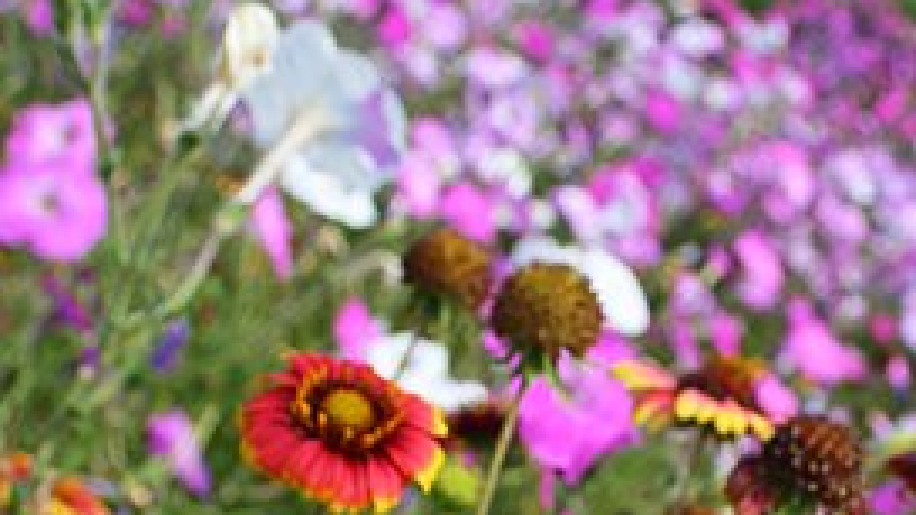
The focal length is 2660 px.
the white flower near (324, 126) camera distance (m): 0.69
